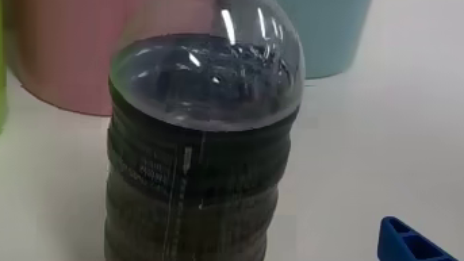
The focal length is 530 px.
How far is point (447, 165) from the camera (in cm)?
36.2
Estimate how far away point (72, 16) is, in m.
0.34
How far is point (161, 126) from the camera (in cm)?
16.6
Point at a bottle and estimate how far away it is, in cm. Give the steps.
Position in the image: (206, 167)
Endpoints: (111, 97), (290, 139)
Span in pixels = sqrt((290 - 111)^2 + (139 - 97)^2) = 184 px
Actual span ≈ 6.3 cm
Depth = focal length * actual span / span in pixels = 530 * 6.3 / 184 = 18.1 cm
